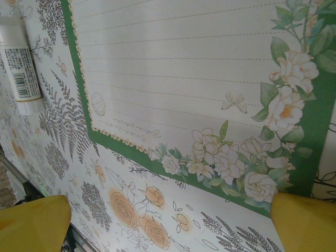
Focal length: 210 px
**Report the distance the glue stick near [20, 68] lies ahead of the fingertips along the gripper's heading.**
The forward distance from the fingertips along the gripper's pointing direction to the glue stick near [20, 68] is 14.5cm.

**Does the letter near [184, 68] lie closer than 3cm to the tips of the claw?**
No

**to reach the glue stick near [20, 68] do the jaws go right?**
No

